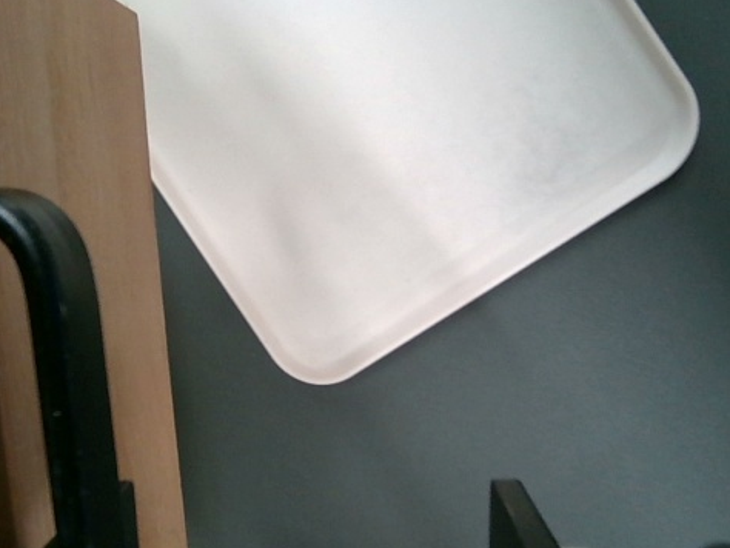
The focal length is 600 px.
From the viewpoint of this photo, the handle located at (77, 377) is 9.8 cm away.
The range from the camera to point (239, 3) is 34.1 cm.
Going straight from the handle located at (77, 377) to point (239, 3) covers 29.9 cm.
